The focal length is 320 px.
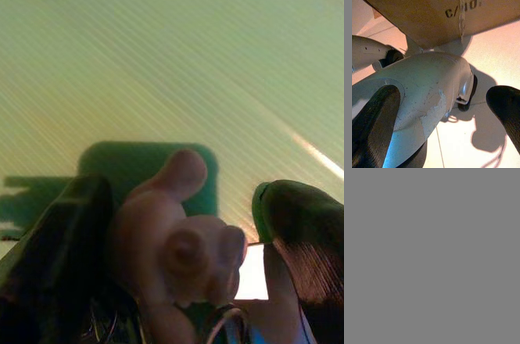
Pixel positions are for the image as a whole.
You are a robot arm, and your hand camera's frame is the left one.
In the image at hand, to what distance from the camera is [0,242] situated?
0.343ft

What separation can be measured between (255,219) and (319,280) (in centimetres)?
4.1

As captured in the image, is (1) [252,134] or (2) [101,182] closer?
(2) [101,182]

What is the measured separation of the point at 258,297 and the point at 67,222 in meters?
0.06

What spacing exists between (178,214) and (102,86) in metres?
0.07

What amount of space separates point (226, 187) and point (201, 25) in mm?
69

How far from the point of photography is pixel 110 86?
0.405 ft

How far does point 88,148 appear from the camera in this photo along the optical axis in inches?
4.56

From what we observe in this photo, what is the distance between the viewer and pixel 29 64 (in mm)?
127

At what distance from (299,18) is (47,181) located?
4.69 inches

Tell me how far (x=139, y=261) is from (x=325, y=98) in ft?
0.30

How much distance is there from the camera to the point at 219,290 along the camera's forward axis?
0.264ft

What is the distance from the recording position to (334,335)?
0.223ft

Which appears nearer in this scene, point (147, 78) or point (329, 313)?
point (329, 313)

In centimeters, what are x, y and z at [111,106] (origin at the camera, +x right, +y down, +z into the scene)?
(-2.3, -2.5, 12.1)

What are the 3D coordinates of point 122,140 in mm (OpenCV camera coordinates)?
(-18, -12, 117)

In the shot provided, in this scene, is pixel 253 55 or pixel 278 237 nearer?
pixel 278 237

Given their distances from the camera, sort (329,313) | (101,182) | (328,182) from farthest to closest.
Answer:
1. (328,182)
2. (101,182)
3. (329,313)

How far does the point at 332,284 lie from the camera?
6.7 cm

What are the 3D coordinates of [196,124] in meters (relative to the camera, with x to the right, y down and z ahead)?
(0.009, -0.018, 0.119)

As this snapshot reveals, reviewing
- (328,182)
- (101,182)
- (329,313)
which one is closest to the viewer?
(329,313)

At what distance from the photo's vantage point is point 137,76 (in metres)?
0.12

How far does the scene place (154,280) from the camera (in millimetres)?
80
